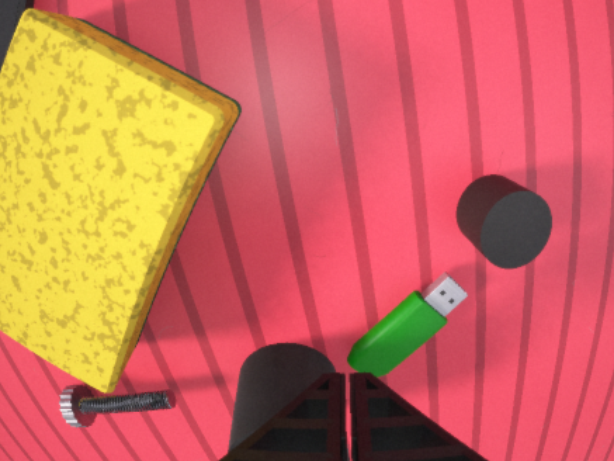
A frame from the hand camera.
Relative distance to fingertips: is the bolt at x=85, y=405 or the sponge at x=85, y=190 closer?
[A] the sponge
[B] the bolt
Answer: [A] the sponge
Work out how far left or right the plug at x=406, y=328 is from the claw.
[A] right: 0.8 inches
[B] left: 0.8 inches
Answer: [A] right: 0.8 inches
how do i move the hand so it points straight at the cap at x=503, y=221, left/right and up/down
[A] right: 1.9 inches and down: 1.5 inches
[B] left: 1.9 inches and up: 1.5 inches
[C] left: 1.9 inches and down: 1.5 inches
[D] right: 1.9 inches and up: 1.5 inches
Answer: [D] right: 1.9 inches and up: 1.5 inches
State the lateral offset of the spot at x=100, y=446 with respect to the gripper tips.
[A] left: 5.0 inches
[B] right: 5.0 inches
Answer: [A] left: 5.0 inches
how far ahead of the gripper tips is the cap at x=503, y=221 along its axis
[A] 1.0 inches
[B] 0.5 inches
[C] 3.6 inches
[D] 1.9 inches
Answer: [A] 1.0 inches
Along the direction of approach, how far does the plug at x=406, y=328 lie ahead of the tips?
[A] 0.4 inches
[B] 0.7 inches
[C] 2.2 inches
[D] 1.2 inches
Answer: [D] 1.2 inches
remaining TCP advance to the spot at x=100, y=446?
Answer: 0.7 inches
